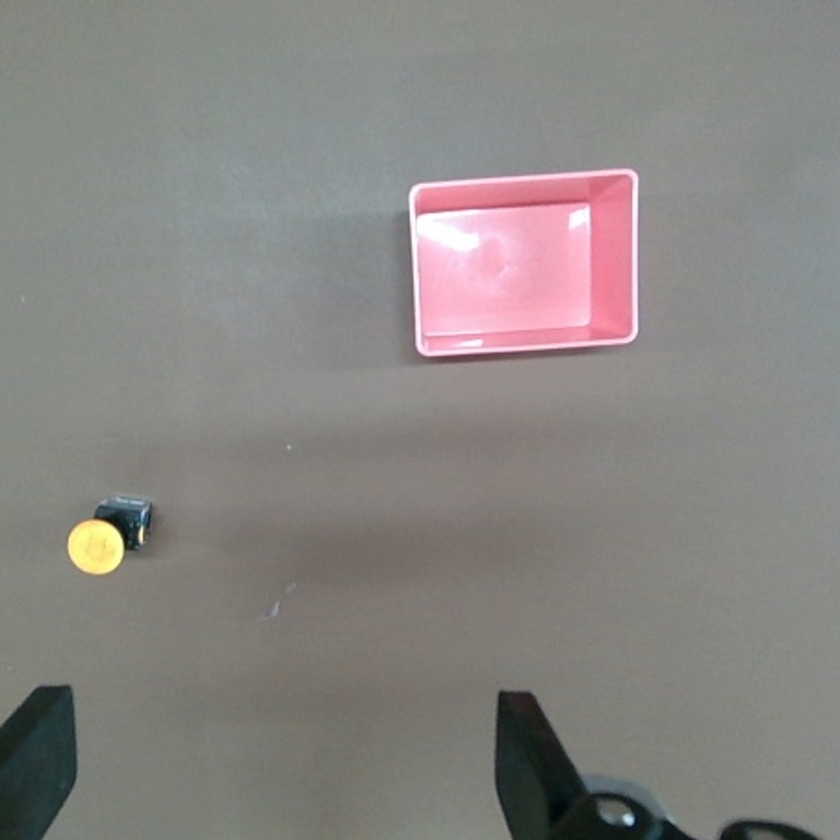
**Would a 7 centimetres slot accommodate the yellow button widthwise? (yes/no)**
yes

